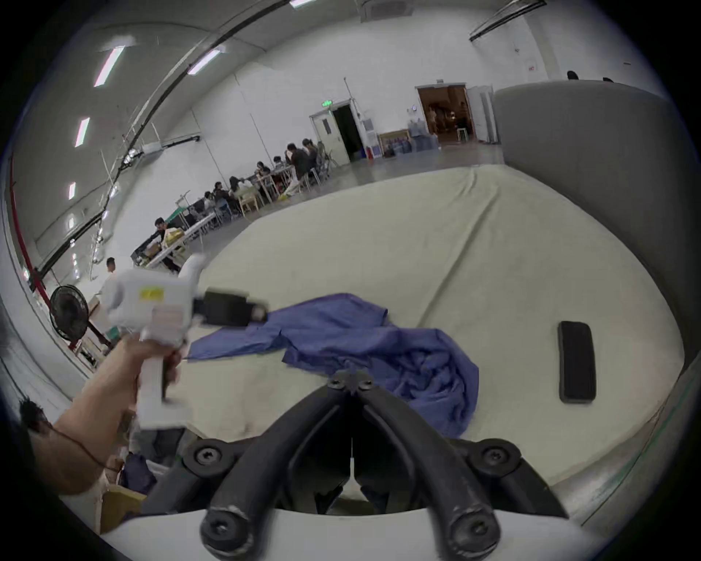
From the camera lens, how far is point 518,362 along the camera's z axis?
242 mm

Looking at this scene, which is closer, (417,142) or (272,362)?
(272,362)

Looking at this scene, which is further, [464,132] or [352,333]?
[464,132]

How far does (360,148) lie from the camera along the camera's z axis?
567.8cm

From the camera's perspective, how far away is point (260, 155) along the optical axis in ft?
18.791

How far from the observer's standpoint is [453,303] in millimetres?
375

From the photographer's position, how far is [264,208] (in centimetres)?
464.8

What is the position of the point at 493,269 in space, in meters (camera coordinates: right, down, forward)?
(0.323, -0.026, 0.398)

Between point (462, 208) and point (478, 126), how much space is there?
20.849ft

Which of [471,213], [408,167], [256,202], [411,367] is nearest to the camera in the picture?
[411,367]

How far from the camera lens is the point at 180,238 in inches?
42.30

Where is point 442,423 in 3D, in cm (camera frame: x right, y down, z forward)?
(12.6, 19.5, 22.3)

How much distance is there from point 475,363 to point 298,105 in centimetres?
723.1

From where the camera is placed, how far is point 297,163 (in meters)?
4.152

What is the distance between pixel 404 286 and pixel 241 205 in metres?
5.738

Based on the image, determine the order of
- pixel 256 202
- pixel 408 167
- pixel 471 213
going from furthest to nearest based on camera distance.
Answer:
1. pixel 256 202
2. pixel 408 167
3. pixel 471 213

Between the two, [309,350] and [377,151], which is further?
[377,151]

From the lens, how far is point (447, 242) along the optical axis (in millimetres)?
525

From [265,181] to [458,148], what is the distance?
16.528 ft

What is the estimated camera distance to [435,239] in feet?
1.812

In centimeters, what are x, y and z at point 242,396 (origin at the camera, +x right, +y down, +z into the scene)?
(-22.6, 24.1, 35.4)

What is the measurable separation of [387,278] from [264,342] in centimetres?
33.0

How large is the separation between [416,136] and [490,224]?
230.59 inches
